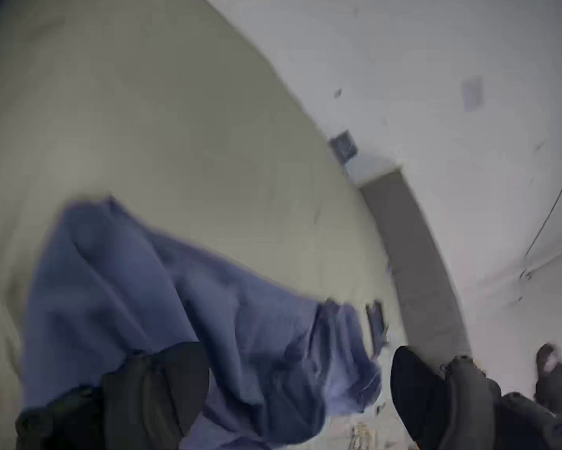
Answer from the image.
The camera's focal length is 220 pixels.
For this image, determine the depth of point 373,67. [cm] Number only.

84.8

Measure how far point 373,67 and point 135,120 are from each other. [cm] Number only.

111.9

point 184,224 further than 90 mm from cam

Yep.

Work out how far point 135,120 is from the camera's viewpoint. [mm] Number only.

161

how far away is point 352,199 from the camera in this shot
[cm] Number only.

96.0

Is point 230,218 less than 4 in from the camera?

Nope.

